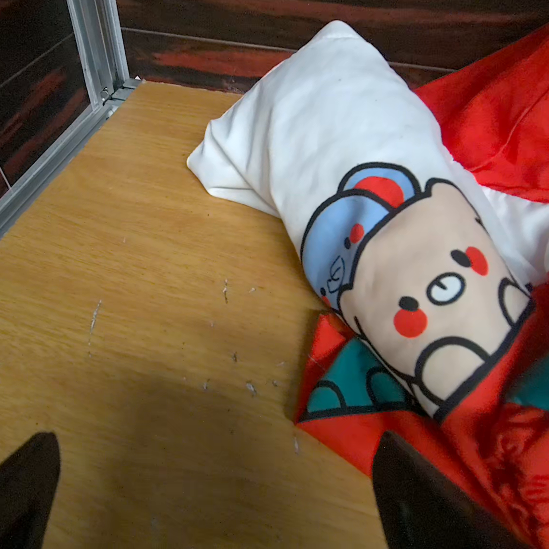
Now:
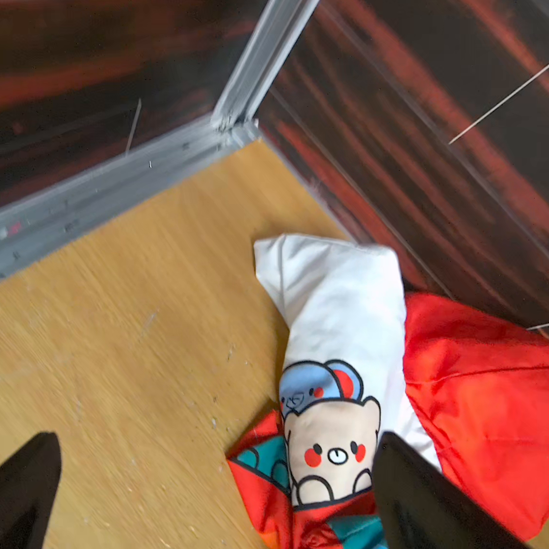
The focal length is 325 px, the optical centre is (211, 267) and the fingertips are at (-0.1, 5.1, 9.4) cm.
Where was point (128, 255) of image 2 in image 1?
[33, 267]
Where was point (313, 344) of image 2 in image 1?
[309, 185]
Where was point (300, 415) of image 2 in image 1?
[354, 284]
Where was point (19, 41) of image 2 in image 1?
out of view
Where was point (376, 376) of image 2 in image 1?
[420, 153]
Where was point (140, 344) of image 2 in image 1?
[92, 356]
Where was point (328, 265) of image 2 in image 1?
[270, 96]
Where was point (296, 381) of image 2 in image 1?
[321, 251]
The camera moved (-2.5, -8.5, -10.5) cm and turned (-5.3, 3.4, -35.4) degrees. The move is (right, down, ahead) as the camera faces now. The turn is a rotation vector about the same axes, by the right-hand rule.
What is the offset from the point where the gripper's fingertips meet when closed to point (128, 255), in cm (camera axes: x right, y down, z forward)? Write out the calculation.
In image 1: (33, 267)
Lens distortion: small
With the camera's turn undone = (33, 267) rotated by (5.3, -3.4, 35.4) degrees = (49, 123)
Shift in y = 123 − 255 = -132 px
Pixels from centre = 123 − 267 = -144 px
Depth = (focal length × move down − pixels from centre × move ahead) / shift = (325 × (-8.5) − (-144) × (-10.5)) / (-132) = (-2762.5 − 1512) / (-132) = -4274.5 / (-132) = 32.4 cm
Right of the camera = (x − centre x) × depth / focal length = (128 − 211) × 32.4 / 325 = -8.3 cm
Down from the camera = (y − centre y) × depth / focal length = (255 − 267) × 32.4 / 325 = -1.2 cm
From the fingertips = (right, down, depth) − fingertips = (-8.3, -1.2, 32.4) − (-0.1, 5.1, 9.4) = (-8.2, -6.3, 23.0) cm
Between the fingers? no
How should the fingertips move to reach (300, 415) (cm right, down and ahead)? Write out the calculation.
In image 1: (354, 284)
Lens distortion: small, but non-square pixels can throw off triangulation
Depth by eye ≈ 26.9 cm
Right of the camera ≈ 7.3 cm
Down from the camera ≈ 11.4 cm
From the fingertips = (right, down, depth) − fingertips = (7.3, 11.4, 26.9) − (-0.1, 5.1, 9.4) = (7.4, 6.3, 17.5) cm
Between the fingers? no
